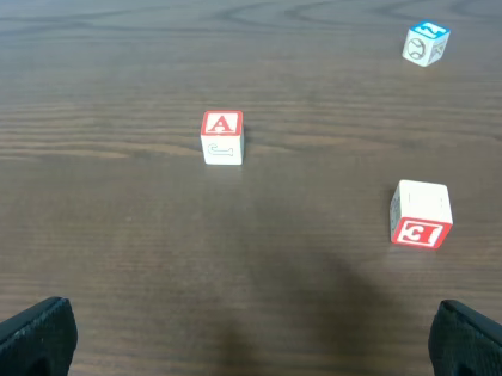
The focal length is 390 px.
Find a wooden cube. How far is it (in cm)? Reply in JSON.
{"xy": [420, 205], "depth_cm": 23.8}
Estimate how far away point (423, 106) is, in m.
0.350
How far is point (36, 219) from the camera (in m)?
0.280
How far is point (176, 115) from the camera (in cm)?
35.5
